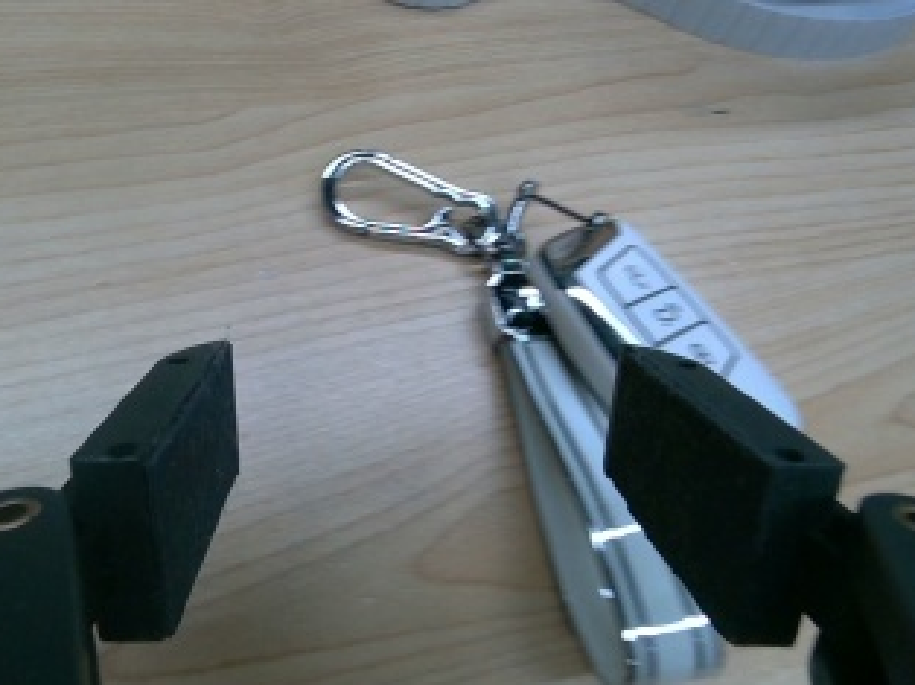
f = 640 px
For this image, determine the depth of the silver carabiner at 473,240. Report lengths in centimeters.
16.1 centimeters
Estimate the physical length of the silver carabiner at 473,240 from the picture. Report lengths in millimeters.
48 millimeters
